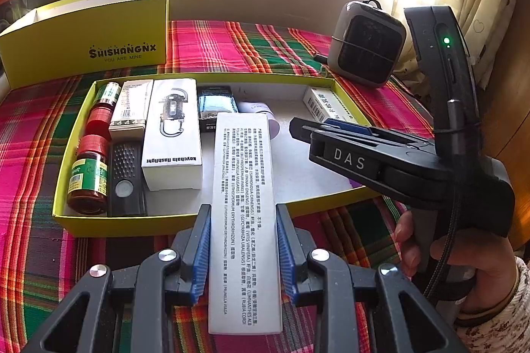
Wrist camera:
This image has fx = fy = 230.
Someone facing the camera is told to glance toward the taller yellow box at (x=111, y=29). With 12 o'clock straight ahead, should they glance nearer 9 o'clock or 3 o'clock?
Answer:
3 o'clock
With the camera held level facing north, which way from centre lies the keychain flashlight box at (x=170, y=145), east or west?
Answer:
West
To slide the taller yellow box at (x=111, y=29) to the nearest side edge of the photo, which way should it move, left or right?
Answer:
Left
